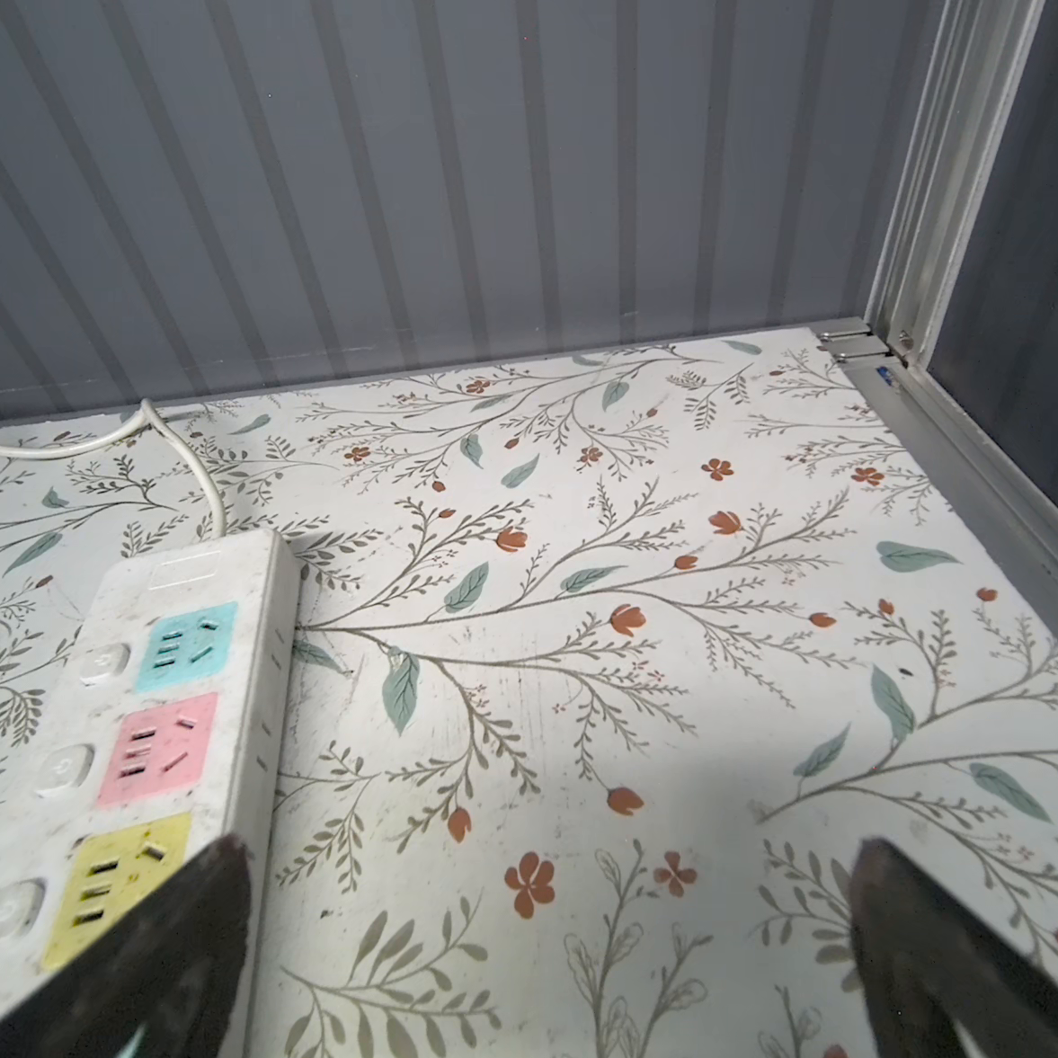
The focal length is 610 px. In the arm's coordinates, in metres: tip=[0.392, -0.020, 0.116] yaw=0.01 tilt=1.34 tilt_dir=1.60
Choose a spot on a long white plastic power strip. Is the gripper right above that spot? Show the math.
Long white plastic power strip: pixel (147, 773)
Spot straight below the gripper: (574, 1047)
Error right in the picture ≈ -0.140 m
Error up in the picture ≈ 0.066 m
Picture right, in the arm's axes = (cos(yaw), sin(yaw)) = (cos(0.01), sin(0.01)) = (1.000, 0.010)
Picture up, in the arm's axes = (-sin(yaw), cos(yaw)) = (-0.010, 1.000)
Move = error right · picture right + error up · picture up = -0.140 · (1.000, 0.010) + 0.066 · (-0.010, 1.000) = (-0.141, 0.065) m
New position = tip + move = (0.392, -0.020) + (-0.141, 0.065) = (0.251, 0.045) m
Distance to move = √((-0.141)² + 0.065²) = 0.155 m
Lined up (within 0.02 m)? 0.155 ≥ 0.02, so no
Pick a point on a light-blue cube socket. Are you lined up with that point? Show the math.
Light-blue cube socket: pixel (190, 638)
Spot straight below the gripper: (574, 1047)
Error right in the picture ≈ -0.149 m
Error up in the picture ≈ 0.120 m
Picture right, in the arm's axes = (cos(yaw), sin(yaw)) = (cos(0.01), sin(0.01)) = (1.000, 0.010)
Picture up, in the arm's axes = (-sin(yaw), cos(yaw)) = (-0.010, 1.000)
Move = error right · picture right + error up · picture up = -0.149 · (1.000, 0.010) + 0.120 · (-0.010, 1.000) = (-0.150, 0.119) m
New position = tip + move = (0.392, -0.020) + (-0.150, 0.119) = (0.242, 0.099) m
Distance to move = √((-0.150)² + 0.119²) = 0.191 m
Lined up (within 0.02 m)? 0.191 ≥ 0.02, so no
